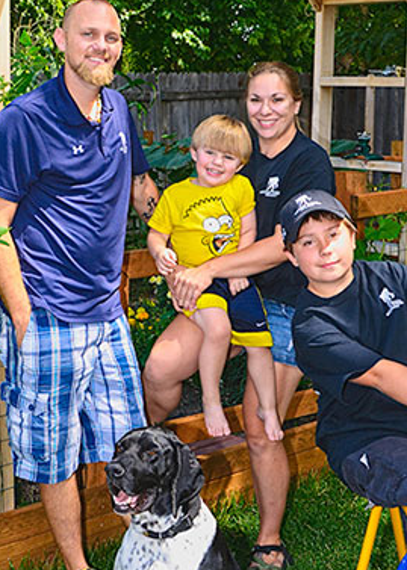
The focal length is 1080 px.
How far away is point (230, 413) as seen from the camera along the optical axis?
211 inches

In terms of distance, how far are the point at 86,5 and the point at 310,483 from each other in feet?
8.81

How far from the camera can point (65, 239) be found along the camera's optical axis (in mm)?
3903

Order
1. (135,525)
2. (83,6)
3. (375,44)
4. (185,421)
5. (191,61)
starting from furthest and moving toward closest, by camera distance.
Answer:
1. (191,61)
2. (375,44)
3. (185,421)
4. (83,6)
5. (135,525)

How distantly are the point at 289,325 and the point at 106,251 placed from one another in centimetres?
87

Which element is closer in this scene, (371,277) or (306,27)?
(371,277)

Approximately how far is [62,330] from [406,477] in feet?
4.92

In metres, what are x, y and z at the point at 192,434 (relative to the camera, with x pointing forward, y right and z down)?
(5.19, -0.05, 0.72)

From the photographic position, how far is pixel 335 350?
3.08 m

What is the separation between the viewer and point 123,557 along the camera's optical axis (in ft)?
10.8

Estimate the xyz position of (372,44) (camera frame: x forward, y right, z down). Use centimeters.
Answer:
(1494, 234, -332)

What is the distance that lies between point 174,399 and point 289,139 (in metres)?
1.18

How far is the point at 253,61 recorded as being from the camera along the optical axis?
23140mm

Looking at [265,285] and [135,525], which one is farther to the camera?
[265,285]

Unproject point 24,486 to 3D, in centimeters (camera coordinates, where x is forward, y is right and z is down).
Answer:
(521, -86, 97)

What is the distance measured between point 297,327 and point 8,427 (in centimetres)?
144

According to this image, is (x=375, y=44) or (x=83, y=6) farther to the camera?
(x=375, y=44)

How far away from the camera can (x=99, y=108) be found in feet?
13.1

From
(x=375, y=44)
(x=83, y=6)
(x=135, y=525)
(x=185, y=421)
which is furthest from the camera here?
(x=375, y=44)

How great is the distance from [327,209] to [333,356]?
1.45 feet

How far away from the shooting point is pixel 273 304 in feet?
14.6

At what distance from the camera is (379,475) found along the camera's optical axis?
9.97ft

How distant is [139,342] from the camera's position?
6.14m
